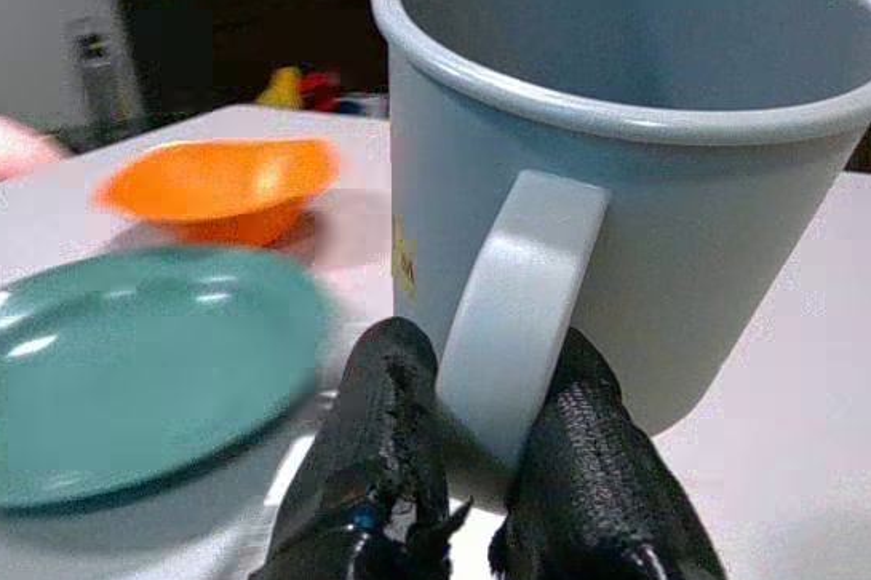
Panning a tight window horizontally from the mug toward the handle: is that a pan to the left or right? left
A sideways reach starts at the mug and ends at the handle. Which image direction is that, right or left? left
Moving your eyes downward from the top of the picture, which do you hit first: the mug or the handle? the mug
Would the mug need a longer hook than the handle to pull it in to the camera? yes
If someone denied that the mug is farther from the camera than the handle, would they be right or wrong? wrong
